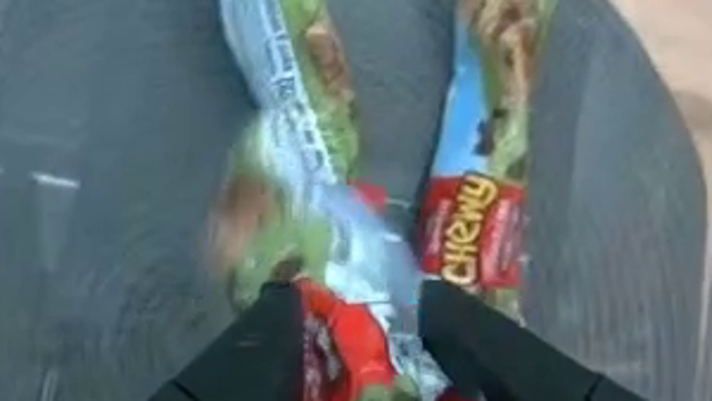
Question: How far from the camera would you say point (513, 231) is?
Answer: 24.3 centimetres.

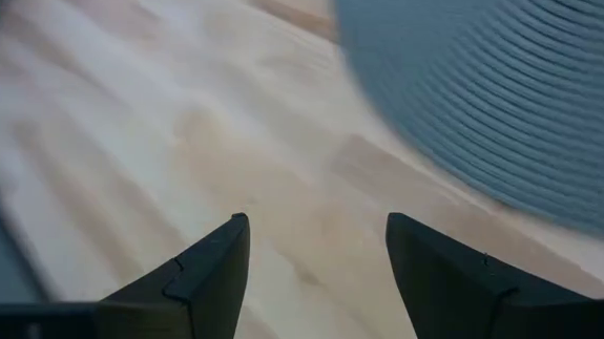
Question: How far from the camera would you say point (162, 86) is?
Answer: 29.5 centimetres.

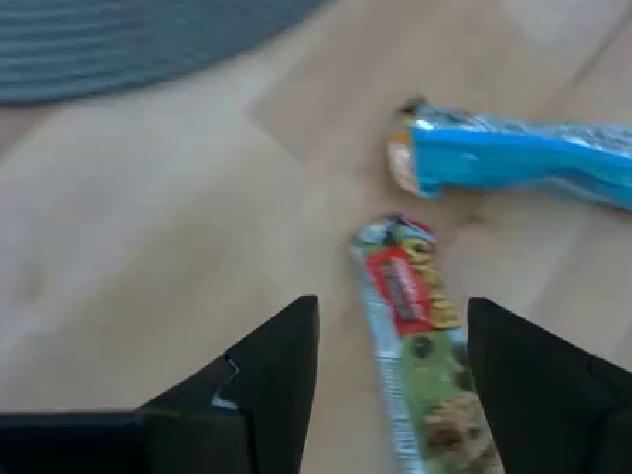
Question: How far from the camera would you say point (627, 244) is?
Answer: 19.2 centimetres.

